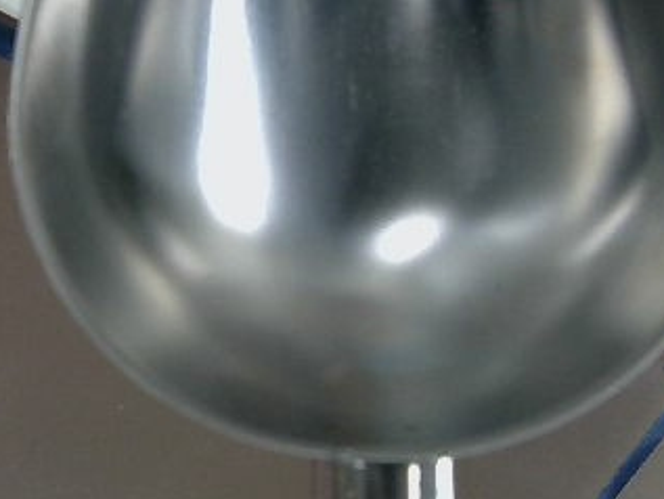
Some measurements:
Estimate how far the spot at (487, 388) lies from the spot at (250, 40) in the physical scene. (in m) about 0.058 m
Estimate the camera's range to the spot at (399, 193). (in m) about 0.130 m
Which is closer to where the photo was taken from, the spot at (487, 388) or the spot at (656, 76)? the spot at (487, 388)
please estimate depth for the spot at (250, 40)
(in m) about 0.134 m
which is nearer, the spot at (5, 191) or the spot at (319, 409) the spot at (319, 409)
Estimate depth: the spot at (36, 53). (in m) about 0.147 m
